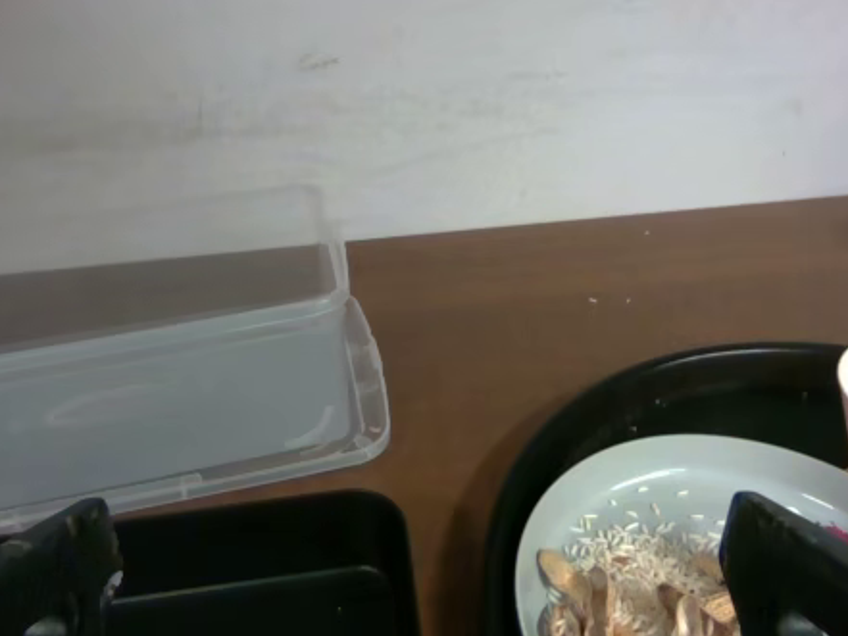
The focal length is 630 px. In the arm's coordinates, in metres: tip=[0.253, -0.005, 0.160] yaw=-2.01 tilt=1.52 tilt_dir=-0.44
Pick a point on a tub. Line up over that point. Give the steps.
Tub: pixel (97, 404)
Going straight down, the gripper lands: below the image
Gap right in the image ≈ -0.167 m
Gap up in the image ≈ 0.178 m
Image right, in the arm's axes = (cos(yaw), sin(yaw)) = (cos(-2.01), sin(-2.01)) = (-0.425, -0.905)
Image up, in the arm's axes = (-sin(yaw), cos(yaw)) = (0.905, -0.425)
Move = gap right × image right + gap up × image up = -0.167 × (-0.425, -0.905) + 0.178 × (0.905, -0.425) = (0.232, 0.075) m
Target = tip + move = (0.253, -0.005) + (0.232, 0.075) = (0.485, 0.070) m
Distance to move = √(0.232² + 0.075²) = 0.244 m
Lined up before moving (within 0.02 m)? 0.244 ≥ 0.02, so no
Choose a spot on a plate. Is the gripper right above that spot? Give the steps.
Plate: pixel (652, 481)
Going straight down, the gripper lands: below the image
Gap right in the image ≈ 0.101 m
Gap up in the image ≈ 0.151 m
Image right, in the arm's axes = (cos(yaw), sin(yaw)) = (cos(-2.01), sin(-2.01)) = (-0.425, -0.905)
Image up, in the arm's axes = (-sin(yaw), cos(yaw)) = (0.905, -0.425)
Move = gap right × image right + gap up × image up = 0.101 × (-0.425, -0.905) + 0.151 × (0.905, -0.425) = (0.094, -0.156) m
Target = tip + move = (0.253, -0.005) + (0.094, -0.156) = (0.347, -0.161) m
Distance to move = √(0.094² + (-0.156)²) = 0.182 m
Lined up (within 0.02 m)? 0.182 ≥ 0.02, so no
